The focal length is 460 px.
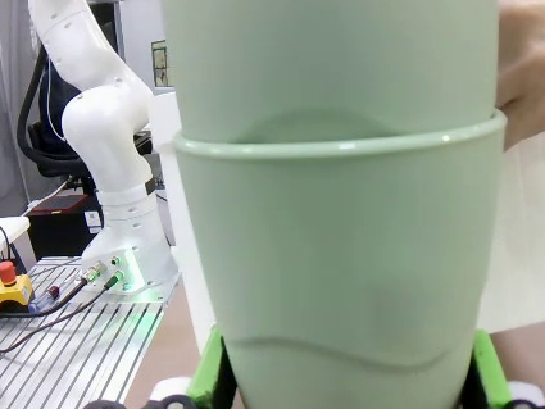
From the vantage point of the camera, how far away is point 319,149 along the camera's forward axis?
0.225 feet

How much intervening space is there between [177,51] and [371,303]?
57 millimetres

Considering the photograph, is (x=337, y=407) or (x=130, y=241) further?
(x=130, y=241)

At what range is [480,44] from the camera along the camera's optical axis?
0.071 meters

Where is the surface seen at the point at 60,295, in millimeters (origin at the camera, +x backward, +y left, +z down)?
(-888, 449, 190)

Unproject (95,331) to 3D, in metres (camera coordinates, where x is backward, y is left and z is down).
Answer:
(-0.774, 0.325, 0.228)

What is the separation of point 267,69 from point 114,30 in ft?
21.014

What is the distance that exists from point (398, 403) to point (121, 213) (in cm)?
82.6

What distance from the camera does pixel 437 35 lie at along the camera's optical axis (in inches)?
2.58

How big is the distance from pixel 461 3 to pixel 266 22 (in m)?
0.032

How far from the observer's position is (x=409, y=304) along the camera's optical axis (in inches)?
3.14

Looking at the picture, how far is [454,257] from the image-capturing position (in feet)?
0.258

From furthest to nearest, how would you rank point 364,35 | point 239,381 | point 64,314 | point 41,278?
point 41,278 → point 64,314 → point 239,381 → point 364,35

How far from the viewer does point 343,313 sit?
8.0cm

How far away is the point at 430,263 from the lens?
0.077 metres

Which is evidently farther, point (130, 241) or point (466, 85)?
point (130, 241)

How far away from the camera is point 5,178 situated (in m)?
3.569

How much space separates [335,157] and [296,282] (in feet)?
0.081

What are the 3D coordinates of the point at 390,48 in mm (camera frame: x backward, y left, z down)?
(-65, -17, -24)

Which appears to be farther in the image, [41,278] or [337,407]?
[41,278]

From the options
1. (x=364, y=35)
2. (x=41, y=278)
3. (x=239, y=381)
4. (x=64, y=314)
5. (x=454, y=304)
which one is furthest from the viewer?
(x=41, y=278)

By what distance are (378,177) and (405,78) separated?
1.6 cm

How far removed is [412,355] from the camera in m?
0.085
